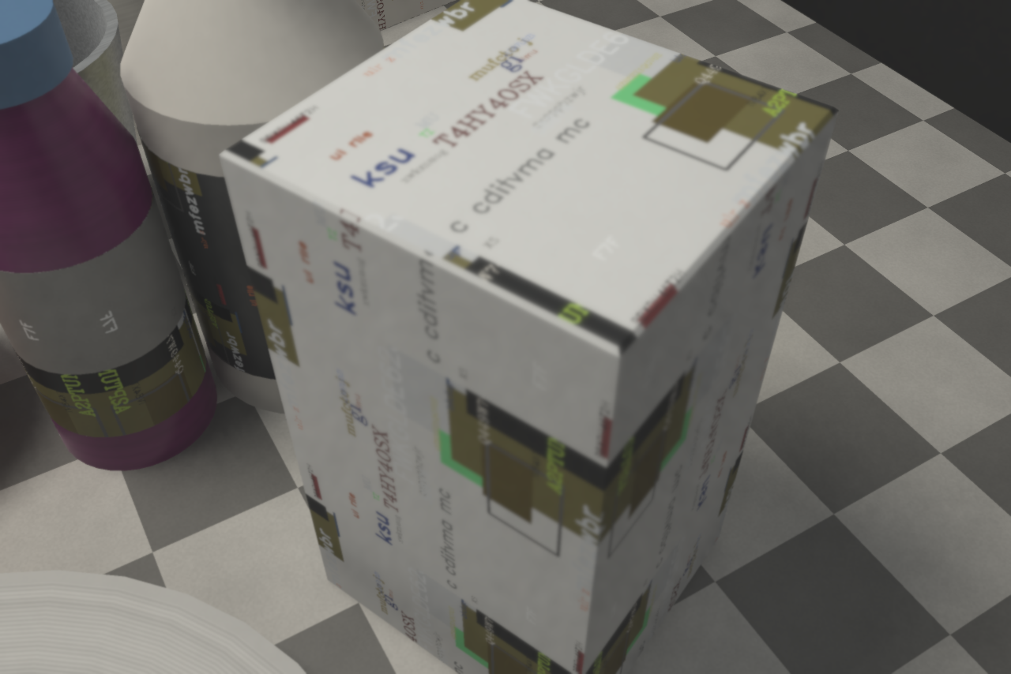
Order the point at (584, 437) and the point at (794, 645) by distance to the camera: which is closest?
the point at (584, 437)

I'd like the distance from the camera to the box at (524, 321). (Unit: cm) Roughly is fine.
roughly 13 cm

Distance from camera: which is greater, the point at (135, 417) or the point at (486, 221)?
the point at (135, 417)

Which lies at the greater depth: the point at (32, 192) or the point at (573, 70)?
the point at (32, 192)

From where this photo was taken, how far away is the point at (131, 142)? (Unit: cm) Roughly is fine.
roughly 23 cm

